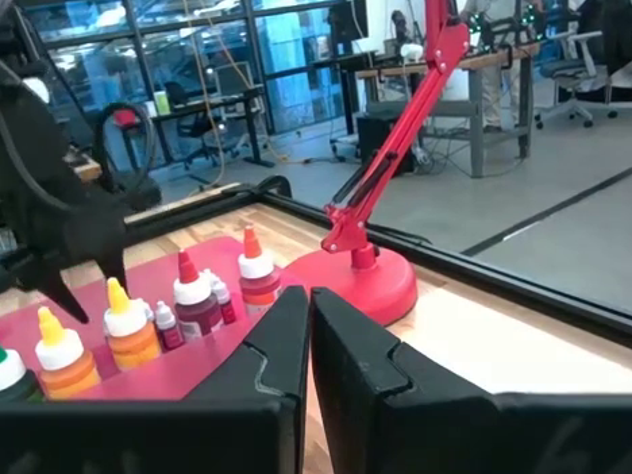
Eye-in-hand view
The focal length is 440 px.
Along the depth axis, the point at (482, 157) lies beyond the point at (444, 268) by 2.71 m.
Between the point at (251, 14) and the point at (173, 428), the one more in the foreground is the point at (173, 428).
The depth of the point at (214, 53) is 3.96 m.
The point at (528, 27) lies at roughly 3.26 m from the camera.
